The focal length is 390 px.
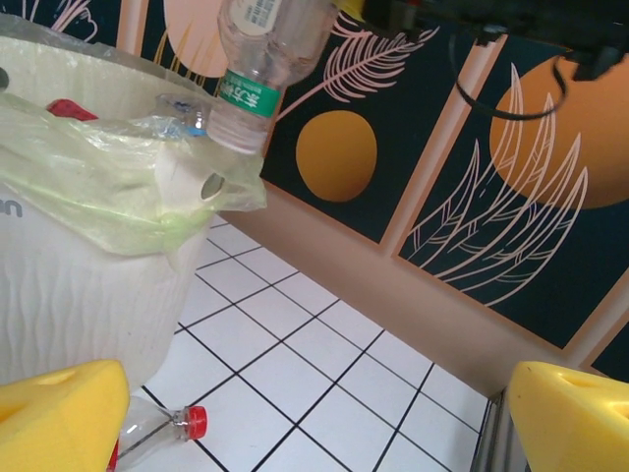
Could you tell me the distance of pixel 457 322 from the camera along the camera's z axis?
70.6cm

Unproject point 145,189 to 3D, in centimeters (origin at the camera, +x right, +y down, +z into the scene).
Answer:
(-11.9, -3.5, 27.6)

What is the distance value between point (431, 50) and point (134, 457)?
692mm

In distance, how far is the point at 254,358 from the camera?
0.53 meters

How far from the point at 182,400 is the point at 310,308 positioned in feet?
0.95

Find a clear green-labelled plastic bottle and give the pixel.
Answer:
(257,69)

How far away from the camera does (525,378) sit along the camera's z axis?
8.7cm

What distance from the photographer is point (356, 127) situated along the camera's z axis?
731mm

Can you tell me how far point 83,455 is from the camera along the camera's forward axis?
78mm

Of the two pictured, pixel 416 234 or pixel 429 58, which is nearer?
pixel 429 58

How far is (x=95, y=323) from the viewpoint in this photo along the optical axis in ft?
1.08

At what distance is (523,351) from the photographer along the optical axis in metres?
0.66

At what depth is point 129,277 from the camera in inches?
12.49

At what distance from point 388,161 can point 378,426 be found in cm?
44.2

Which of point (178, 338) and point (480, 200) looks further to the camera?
point (480, 200)

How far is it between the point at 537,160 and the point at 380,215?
273mm

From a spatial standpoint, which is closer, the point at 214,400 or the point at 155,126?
the point at 155,126

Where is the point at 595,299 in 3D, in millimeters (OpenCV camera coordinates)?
(435, 94, 593)
